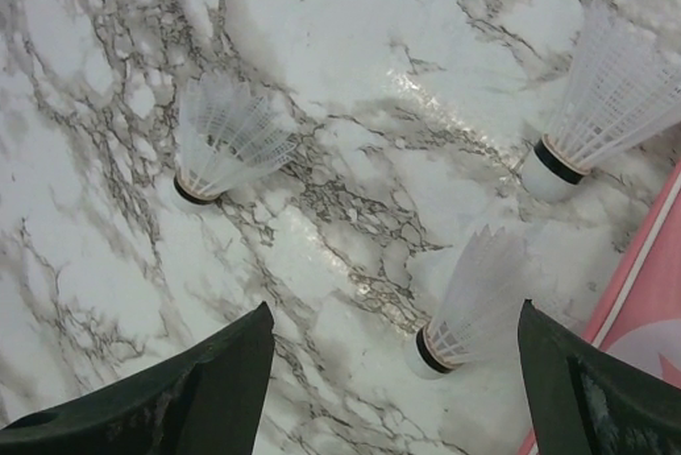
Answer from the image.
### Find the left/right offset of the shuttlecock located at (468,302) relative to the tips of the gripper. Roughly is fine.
Right 3 centimeters

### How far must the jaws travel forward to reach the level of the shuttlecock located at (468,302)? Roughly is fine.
7 centimeters

